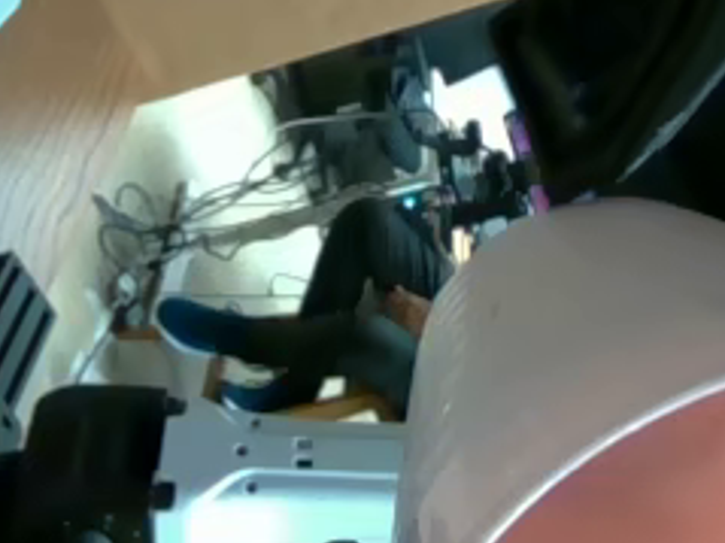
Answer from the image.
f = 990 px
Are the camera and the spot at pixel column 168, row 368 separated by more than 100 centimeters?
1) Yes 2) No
1)
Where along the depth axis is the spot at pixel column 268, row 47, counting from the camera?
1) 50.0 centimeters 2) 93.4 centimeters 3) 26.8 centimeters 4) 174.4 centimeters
2)
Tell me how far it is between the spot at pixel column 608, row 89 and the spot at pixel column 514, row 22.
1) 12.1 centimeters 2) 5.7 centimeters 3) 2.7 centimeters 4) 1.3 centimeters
3)
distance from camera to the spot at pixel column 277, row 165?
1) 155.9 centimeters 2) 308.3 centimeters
2)
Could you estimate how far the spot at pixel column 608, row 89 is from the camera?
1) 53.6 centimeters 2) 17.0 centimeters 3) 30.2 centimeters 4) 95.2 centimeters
2)
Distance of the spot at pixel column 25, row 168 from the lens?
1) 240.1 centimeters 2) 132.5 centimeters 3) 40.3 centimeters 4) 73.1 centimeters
4)
